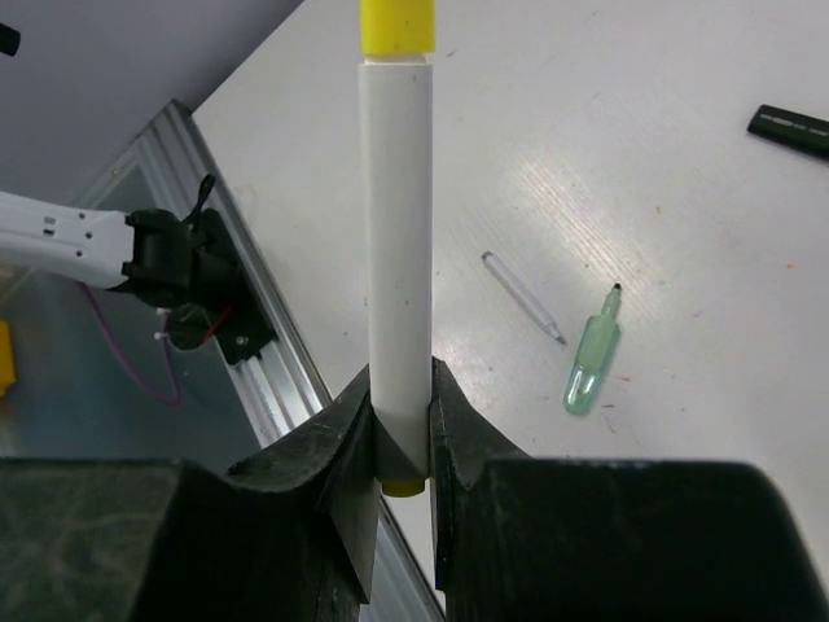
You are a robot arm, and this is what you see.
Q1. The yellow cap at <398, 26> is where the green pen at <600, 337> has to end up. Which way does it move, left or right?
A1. Left.

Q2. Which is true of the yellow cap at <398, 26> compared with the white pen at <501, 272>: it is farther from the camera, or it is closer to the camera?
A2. Closer.

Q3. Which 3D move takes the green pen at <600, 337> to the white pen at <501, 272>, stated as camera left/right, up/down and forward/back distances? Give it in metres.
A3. Left 0.075 m; up 0.058 m; forward 0.053 m.

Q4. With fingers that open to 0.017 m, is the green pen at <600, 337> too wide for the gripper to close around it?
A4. Yes.

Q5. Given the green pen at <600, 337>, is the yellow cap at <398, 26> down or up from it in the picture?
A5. Up.

